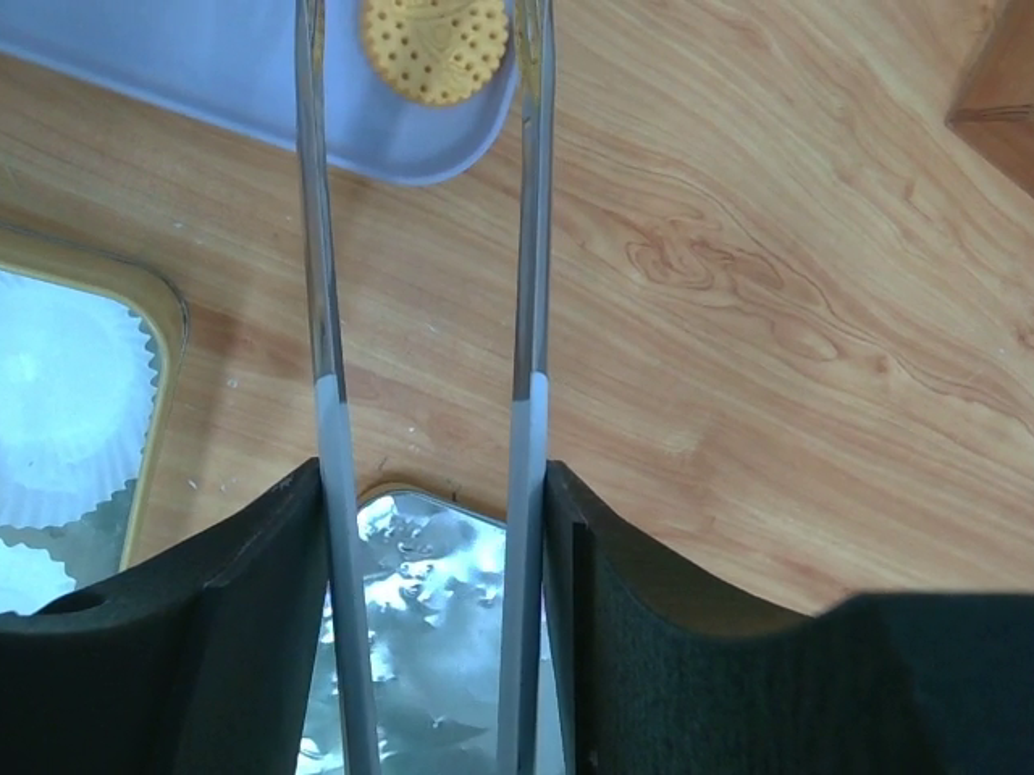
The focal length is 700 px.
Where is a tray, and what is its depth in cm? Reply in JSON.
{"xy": [191, 55], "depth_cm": 21.0}
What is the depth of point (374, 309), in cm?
25.4
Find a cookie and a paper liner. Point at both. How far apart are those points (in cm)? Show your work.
Cookie: pixel (433, 41), depth ≈ 22.1 cm
Paper liner: pixel (5, 359), depth ≈ 21.4 cm
Gap in the image plane ≈ 16.7 cm
Depth gap = 22.1 − 21.4 = 0.7 cm
Total distance = √(gap in the image plane² + depth gap²) = √(16.7² + 0.7²) = 16.7 cm
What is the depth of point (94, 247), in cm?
21.9
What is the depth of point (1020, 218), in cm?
34.4
